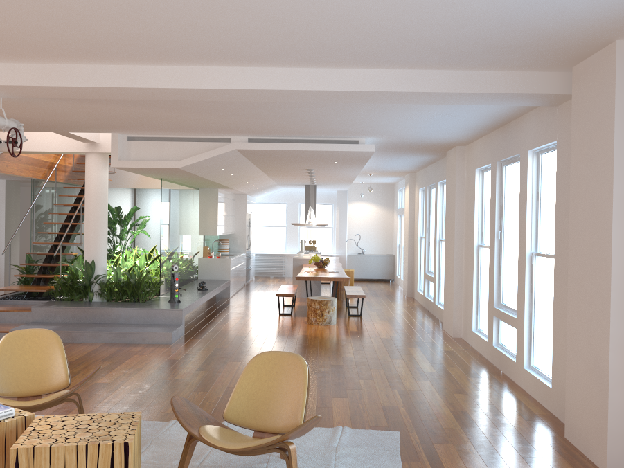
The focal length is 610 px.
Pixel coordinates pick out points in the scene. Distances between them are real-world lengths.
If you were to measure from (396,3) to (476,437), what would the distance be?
124 inches

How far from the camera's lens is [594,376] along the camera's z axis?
4.15 metres

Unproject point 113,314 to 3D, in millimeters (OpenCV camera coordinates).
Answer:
(-2742, 1113, 8517)

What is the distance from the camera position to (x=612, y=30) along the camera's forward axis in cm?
370

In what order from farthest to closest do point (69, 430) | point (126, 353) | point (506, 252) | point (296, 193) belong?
1. point (296, 193)
2. point (126, 353)
3. point (506, 252)
4. point (69, 430)

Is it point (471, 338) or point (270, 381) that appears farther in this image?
point (471, 338)

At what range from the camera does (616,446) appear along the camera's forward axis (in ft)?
13.0

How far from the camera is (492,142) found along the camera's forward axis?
7.25 meters

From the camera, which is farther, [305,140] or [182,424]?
[305,140]

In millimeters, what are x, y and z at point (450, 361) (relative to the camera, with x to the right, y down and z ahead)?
(1623, 1488, 7186)

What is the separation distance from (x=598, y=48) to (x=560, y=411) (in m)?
2.88

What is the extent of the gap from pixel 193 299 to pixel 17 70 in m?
5.29

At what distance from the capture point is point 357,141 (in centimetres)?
807

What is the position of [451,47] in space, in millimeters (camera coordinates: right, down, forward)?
(948, -1264, 4139)

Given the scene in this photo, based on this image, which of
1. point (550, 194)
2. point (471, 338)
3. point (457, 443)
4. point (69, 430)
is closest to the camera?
point (69, 430)

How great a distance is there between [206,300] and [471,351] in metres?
4.50

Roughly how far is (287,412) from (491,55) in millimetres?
2803

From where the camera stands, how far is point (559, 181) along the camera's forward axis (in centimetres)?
515

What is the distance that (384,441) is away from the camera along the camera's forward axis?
450 cm

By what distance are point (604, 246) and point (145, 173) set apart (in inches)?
261

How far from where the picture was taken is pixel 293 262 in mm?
13011

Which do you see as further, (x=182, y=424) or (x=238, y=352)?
(x=238, y=352)

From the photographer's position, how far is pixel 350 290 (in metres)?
11.0
